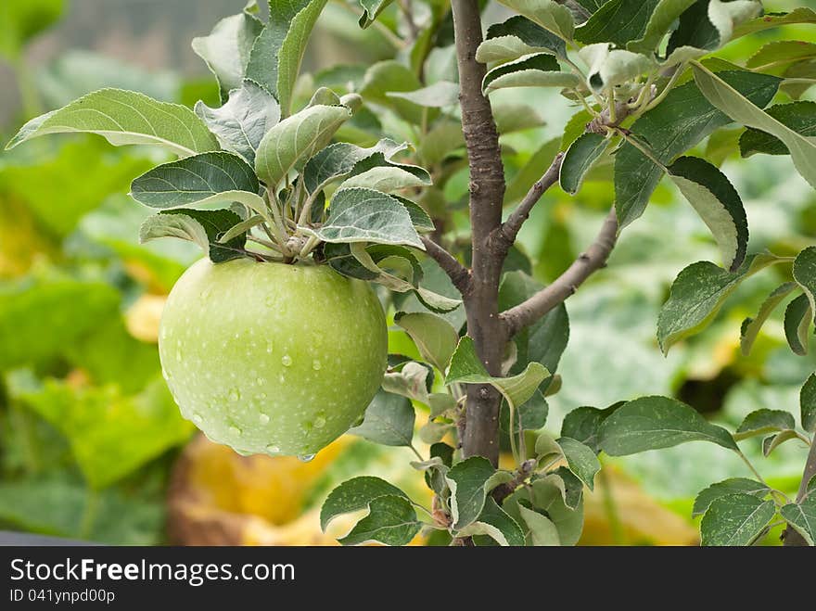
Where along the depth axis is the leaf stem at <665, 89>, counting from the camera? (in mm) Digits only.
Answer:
461
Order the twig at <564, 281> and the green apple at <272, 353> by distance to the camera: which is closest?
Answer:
green apple
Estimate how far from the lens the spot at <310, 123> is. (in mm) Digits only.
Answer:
461
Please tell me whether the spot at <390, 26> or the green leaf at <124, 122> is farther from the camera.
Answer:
spot at <390, 26>
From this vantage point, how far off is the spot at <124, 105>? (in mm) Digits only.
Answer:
463
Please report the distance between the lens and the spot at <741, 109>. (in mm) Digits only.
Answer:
448
